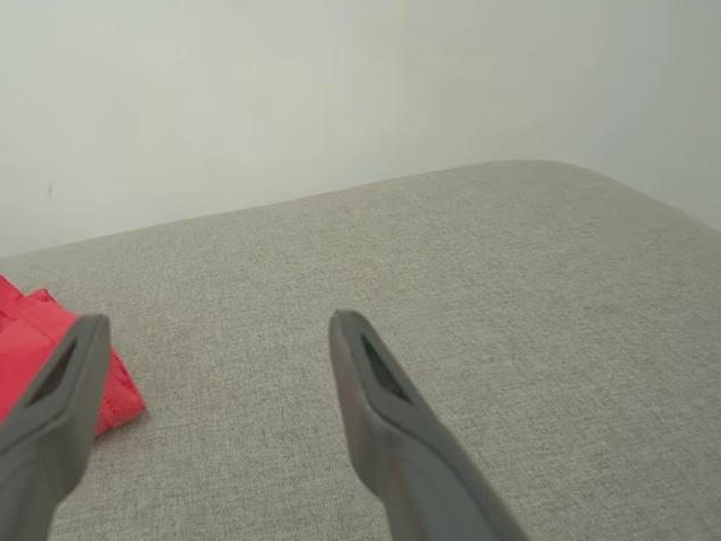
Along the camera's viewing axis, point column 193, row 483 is 0.204 m out.
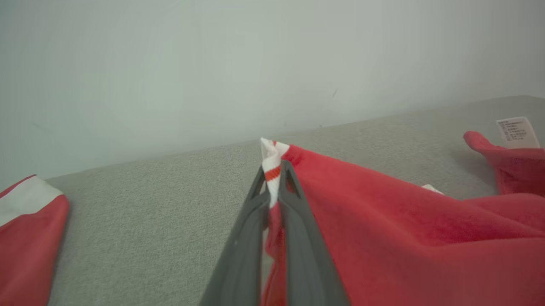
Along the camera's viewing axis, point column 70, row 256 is 0.169 m out.
